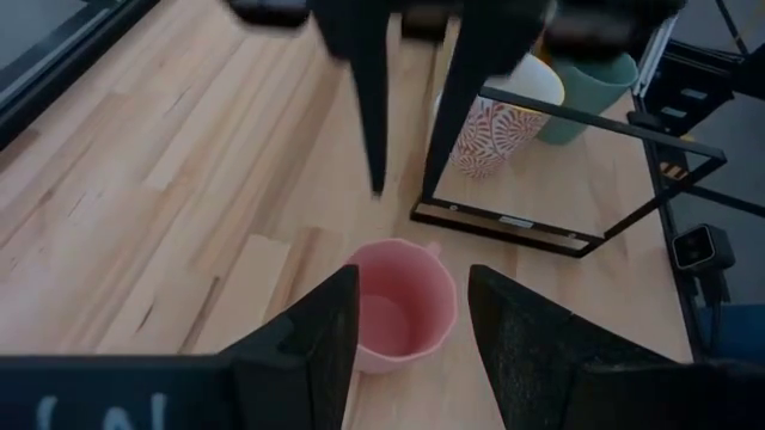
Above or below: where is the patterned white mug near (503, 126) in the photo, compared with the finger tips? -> above
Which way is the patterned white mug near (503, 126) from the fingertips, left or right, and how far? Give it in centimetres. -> right 9.1
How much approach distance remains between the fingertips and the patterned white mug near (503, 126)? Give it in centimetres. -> 24.5
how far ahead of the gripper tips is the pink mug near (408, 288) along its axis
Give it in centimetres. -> 19.1
